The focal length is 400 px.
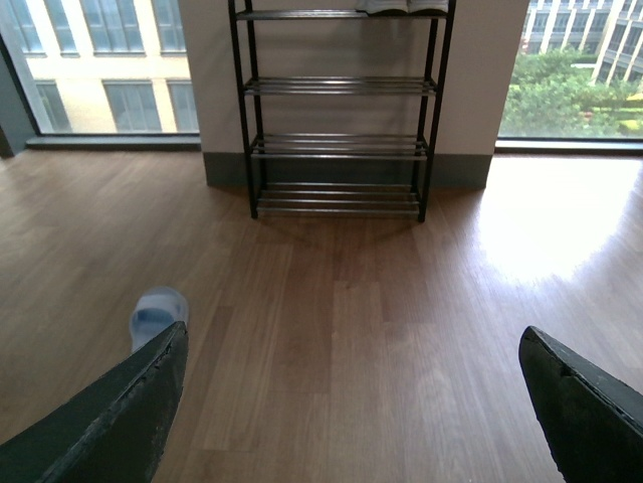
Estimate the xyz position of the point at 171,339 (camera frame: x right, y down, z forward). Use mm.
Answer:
(-34, 21, 89)

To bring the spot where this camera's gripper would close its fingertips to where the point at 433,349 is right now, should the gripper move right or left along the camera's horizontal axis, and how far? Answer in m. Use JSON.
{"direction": "right", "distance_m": 0.203}

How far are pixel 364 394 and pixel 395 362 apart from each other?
92 mm

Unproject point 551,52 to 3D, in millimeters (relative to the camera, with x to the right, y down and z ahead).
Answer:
(836, -705, 1446)

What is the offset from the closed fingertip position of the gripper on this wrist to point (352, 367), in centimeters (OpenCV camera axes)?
(4.7, 19.7, 62.3)

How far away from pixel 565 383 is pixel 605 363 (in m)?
0.813

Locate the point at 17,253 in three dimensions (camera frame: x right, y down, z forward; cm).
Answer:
(-79.5, 1.8, 103.5)

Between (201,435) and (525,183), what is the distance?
128.2 cm

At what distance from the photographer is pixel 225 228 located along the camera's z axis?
1.131 m

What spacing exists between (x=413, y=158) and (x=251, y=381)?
0.837m

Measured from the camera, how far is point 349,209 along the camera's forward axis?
1223 millimetres

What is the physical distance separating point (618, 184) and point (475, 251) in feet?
2.448

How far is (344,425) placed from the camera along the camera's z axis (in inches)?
24.88

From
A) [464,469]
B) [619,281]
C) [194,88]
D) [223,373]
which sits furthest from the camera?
[194,88]

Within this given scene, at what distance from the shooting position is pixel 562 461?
85 mm

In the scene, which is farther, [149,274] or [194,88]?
[194,88]

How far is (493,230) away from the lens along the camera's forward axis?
43.96 inches

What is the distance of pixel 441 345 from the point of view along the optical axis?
0.765m

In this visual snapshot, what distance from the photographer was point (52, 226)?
1.144 meters

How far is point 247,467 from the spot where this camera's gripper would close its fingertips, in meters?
0.573

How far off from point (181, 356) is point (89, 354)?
0.792 metres

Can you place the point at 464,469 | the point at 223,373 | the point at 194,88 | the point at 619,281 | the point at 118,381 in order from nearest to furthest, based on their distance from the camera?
the point at 118,381
the point at 464,469
the point at 223,373
the point at 619,281
the point at 194,88

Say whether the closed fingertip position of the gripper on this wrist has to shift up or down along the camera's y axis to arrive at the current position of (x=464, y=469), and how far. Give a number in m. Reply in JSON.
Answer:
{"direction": "down", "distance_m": 0.298}

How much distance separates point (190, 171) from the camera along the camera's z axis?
1.483m

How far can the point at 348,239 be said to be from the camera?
1081 millimetres

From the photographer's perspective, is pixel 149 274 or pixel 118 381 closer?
pixel 118 381

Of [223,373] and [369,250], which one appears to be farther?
[369,250]
